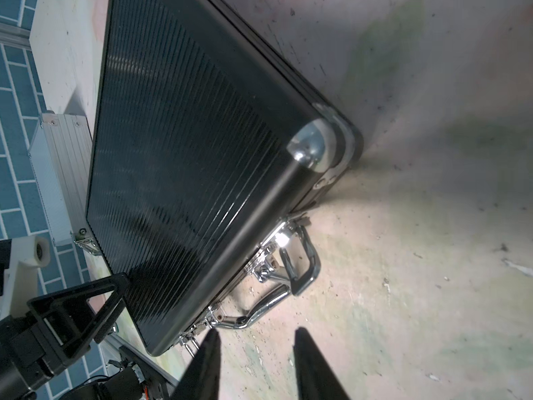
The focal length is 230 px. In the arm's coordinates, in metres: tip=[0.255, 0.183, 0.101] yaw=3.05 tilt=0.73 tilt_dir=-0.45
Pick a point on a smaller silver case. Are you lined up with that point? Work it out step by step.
Smaller silver case: pixel (61, 173)
Where the gripper would land if lowered straight down: (337, 257)
Gap right in the picture ~ -0.431 m
Gap up in the picture ~ 0.031 m
Picture right, in the arm's axes = (cos(yaw), sin(yaw)) = (cos(3.05), sin(3.05)) = (-0.996, 0.091)
Picture up, in the arm's axes = (-sin(yaw), cos(yaw)) = (-0.091, -0.996)
Move = gap right * picture right + gap up * picture up = -0.431 * (-0.996, 0.091) + 0.031 * (-0.091, -0.996) = (0.426, -0.070) m
Target = tip + move = (0.255, 0.183) + (0.426, -0.070) = (0.681, 0.113) m
Length of the move = sqrt(0.426**2 + (-0.070)**2) = 0.432 m
Lined up (within 0.02 m)? 0.432 >= 0.02, so no
